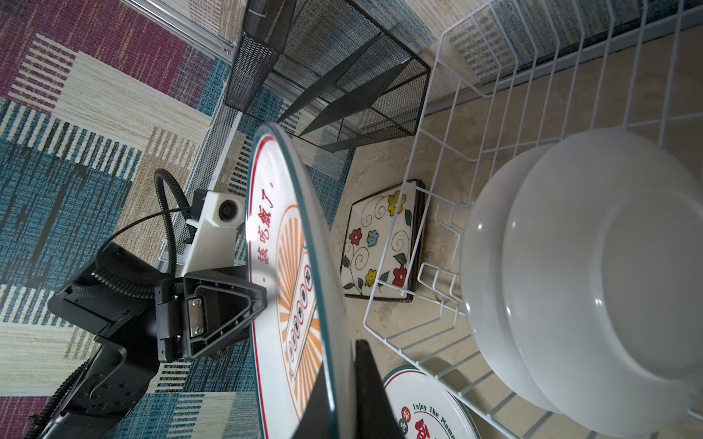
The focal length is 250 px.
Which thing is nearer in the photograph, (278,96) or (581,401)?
(581,401)

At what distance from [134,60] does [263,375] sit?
28.19 inches

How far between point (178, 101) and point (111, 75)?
0.414 feet

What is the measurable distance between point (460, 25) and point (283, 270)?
0.44m

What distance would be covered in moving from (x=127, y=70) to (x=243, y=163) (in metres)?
0.30

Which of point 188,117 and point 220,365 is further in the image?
point 220,365

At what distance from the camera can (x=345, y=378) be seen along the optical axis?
6.5 centimetres

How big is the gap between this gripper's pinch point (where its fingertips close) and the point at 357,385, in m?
0.02

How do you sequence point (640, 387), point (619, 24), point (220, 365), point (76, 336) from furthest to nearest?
point (220, 365) → point (76, 336) → point (619, 24) → point (640, 387)

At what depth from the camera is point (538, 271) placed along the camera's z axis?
151mm

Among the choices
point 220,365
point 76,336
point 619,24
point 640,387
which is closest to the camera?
point 640,387

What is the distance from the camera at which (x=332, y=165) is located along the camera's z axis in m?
0.84

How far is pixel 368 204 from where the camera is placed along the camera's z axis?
1.893 ft

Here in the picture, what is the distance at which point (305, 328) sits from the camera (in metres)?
0.16

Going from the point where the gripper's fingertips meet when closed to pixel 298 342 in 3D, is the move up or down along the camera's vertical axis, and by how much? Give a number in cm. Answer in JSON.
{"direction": "down", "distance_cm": 3.1}

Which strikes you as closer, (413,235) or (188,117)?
(413,235)

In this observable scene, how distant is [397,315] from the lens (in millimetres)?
461

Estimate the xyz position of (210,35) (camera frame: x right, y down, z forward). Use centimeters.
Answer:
(-33.8, -42.0, 61.0)

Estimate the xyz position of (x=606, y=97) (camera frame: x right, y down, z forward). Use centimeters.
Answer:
(31.2, -13.4, 29.7)

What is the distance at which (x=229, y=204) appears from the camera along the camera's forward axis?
0.26 meters

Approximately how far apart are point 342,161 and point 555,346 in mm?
768

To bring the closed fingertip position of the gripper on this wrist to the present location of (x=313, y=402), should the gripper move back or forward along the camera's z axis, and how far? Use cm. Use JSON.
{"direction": "back", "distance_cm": 2.9}

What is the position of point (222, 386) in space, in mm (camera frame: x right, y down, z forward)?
(-370, 466, 730)

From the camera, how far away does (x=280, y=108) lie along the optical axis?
743 millimetres

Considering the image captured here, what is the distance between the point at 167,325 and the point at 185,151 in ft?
1.83

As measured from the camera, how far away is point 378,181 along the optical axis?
2.094 ft

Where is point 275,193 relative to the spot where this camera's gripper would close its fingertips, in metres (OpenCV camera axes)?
(-0.054, -0.067, 0.089)
